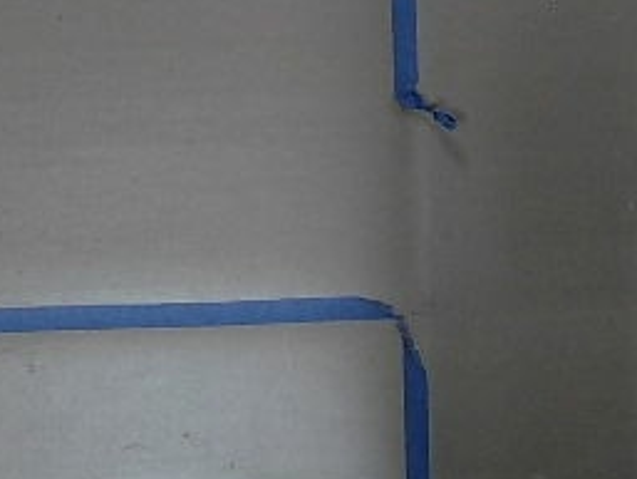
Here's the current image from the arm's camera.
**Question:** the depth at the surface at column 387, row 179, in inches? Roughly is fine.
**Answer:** 19

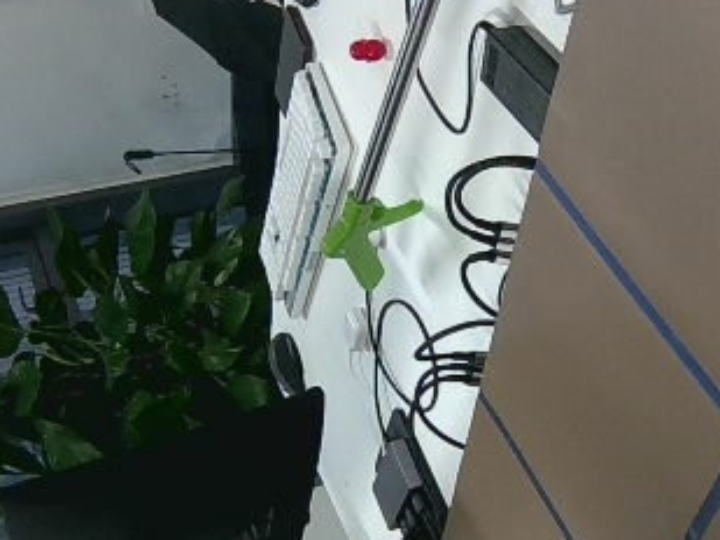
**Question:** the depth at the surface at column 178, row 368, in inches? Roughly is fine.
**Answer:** 122

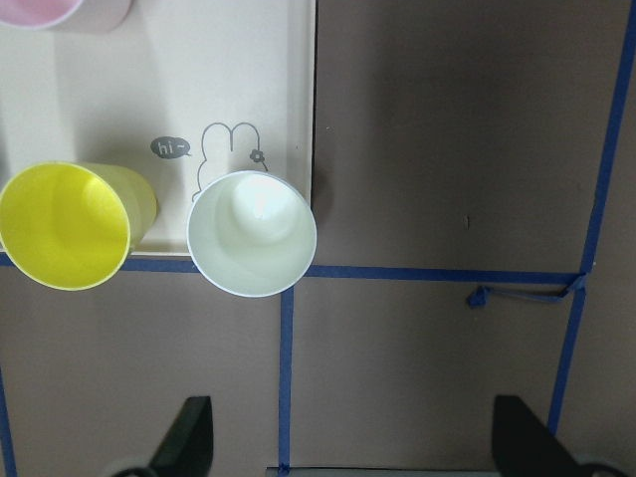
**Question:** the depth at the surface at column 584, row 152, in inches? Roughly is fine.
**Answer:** 14

